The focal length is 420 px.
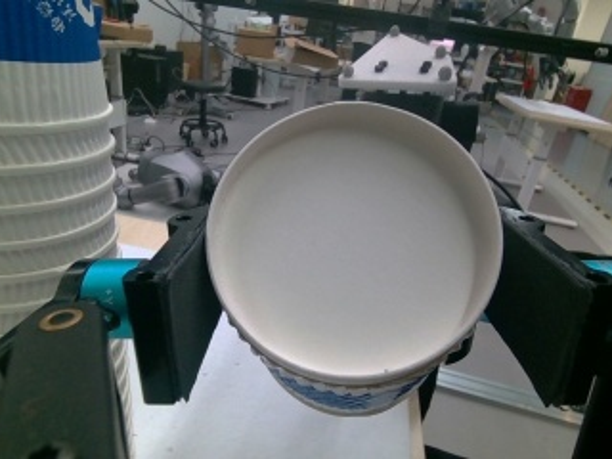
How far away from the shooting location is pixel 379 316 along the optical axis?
83 mm

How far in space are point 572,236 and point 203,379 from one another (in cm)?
286.7

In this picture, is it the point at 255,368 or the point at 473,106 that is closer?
the point at 473,106

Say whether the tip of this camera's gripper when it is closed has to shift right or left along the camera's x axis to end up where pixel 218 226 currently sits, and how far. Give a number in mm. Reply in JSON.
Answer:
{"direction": "left", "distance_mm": 31}

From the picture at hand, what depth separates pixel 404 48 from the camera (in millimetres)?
204

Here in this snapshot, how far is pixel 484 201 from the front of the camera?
0.285 feet

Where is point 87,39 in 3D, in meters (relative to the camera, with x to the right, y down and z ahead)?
(-0.084, -0.073, 0.160)

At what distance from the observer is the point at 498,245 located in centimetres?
8.3

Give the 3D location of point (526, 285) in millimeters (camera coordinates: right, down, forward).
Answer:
(45, 12, 84)

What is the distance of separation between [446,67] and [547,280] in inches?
4.97

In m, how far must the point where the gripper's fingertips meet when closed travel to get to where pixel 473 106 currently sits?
0.120

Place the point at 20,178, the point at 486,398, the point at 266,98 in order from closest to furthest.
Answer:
the point at 20,178
the point at 486,398
the point at 266,98

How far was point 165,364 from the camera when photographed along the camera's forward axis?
0.076m

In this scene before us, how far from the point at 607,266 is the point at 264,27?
272.1 centimetres

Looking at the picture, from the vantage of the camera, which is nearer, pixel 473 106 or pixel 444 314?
pixel 444 314

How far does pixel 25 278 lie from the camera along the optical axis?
0.549 feet

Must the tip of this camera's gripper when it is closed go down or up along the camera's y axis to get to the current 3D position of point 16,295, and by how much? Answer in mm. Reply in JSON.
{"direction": "down", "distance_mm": 20}

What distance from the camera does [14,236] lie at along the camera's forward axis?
16.0 centimetres

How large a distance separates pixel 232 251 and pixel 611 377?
0.075 m

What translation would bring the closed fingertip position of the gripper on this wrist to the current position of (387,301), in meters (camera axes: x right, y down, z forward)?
(0.005, 0.007, -0.029)

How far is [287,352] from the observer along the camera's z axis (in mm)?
82

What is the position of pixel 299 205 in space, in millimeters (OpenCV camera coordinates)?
(-1, -5, 91)

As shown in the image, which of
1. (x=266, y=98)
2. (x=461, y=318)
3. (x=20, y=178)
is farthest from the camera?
(x=266, y=98)

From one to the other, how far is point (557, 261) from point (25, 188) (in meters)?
0.172

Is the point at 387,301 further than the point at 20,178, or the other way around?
the point at 20,178

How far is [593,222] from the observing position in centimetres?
284.0

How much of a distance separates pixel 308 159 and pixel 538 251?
0.168 ft
